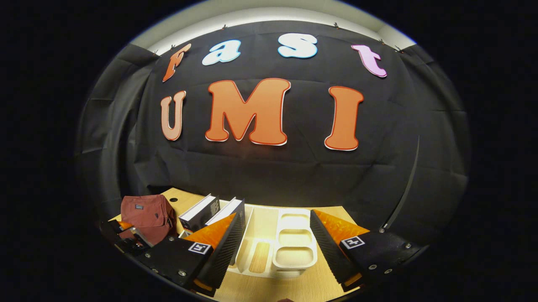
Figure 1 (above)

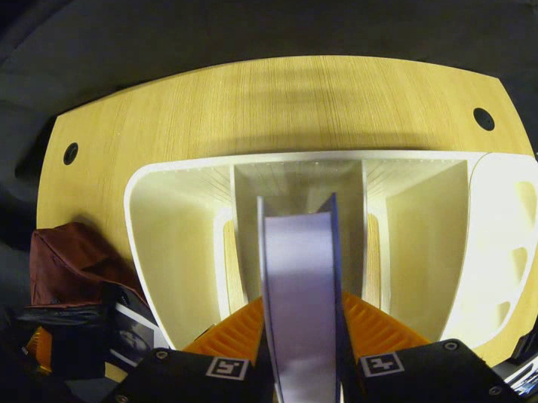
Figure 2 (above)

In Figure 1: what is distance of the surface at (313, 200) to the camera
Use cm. 63.1 centimetres
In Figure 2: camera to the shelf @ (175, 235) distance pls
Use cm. 22.2 centimetres
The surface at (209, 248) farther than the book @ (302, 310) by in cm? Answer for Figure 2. 18.3 centimetres
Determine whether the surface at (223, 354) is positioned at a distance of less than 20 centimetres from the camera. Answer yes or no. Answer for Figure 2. yes
